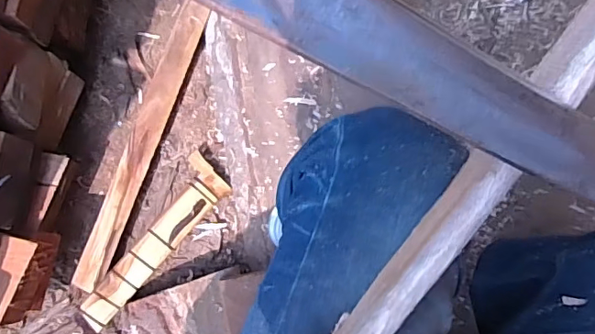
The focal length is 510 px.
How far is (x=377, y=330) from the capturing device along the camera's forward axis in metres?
0.281

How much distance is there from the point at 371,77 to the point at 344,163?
0.130m

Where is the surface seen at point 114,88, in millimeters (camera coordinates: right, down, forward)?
(-328, -139, 910)

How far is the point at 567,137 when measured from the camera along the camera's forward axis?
9.07 inches

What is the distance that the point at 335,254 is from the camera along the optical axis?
336 mm

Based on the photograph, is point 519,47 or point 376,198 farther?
point 519,47

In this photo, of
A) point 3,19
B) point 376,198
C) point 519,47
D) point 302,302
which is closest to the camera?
point 376,198

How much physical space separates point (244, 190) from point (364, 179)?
537 mm

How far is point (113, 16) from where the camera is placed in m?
0.924

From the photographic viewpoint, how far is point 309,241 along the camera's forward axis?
0.349 metres

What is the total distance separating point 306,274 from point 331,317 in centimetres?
3.3

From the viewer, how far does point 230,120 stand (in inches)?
34.37

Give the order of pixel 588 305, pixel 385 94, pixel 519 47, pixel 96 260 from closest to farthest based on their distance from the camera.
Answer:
pixel 385 94, pixel 588 305, pixel 96 260, pixel 519 47

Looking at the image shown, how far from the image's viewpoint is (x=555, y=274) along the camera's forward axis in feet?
1.824

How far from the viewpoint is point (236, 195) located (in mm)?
854

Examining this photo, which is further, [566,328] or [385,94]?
[566,328]

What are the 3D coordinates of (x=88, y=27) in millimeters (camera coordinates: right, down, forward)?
(-367, -244, 897)

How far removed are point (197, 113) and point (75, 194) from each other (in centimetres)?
25.5

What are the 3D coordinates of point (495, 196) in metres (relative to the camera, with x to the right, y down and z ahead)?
(0.096, 0.015, 0.251)

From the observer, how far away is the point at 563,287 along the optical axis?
1.715ft

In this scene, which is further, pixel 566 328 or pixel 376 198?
pixel 566 328

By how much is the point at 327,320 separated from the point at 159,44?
722 millimetres

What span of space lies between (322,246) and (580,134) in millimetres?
168
